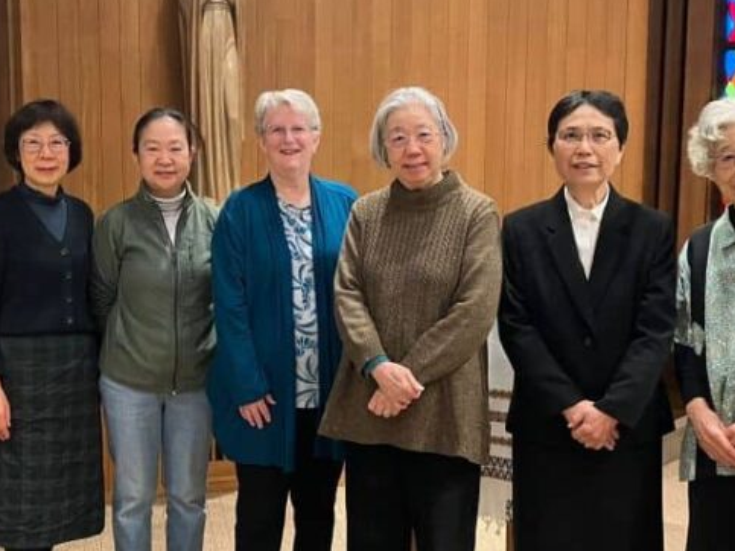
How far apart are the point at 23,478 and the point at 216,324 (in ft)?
2.09

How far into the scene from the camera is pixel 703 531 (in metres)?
2.47

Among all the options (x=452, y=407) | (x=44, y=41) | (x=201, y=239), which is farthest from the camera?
(x=44, y=41)

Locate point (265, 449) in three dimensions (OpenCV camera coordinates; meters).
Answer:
(-0.24, 0.41, 2.66)

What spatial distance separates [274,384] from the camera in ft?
8.73

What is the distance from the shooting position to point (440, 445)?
243cm

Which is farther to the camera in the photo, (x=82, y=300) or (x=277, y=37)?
(x=277, y=37)

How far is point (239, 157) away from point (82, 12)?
771 mm

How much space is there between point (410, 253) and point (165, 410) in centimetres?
85

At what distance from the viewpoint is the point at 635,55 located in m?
5.49

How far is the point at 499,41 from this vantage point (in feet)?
16.7

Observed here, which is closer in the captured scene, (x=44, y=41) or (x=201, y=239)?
(x=201, y=239)

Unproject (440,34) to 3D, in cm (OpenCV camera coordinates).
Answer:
(31, -103, 490)

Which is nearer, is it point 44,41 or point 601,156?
point 601,156

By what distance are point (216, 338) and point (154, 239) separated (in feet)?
0.99

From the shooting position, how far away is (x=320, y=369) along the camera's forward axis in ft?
8.81

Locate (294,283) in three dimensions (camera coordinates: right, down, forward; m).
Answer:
(-0.17, 0.02, 2.68)

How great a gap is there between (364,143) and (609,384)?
247 centimetres

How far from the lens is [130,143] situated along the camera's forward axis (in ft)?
13.8

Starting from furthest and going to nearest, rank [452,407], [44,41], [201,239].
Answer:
1. [44,41]
2. [201,239]
3. [452,407]

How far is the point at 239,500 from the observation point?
2.77 metres

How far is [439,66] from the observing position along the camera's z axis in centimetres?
491

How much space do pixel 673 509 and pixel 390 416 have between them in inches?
92.2
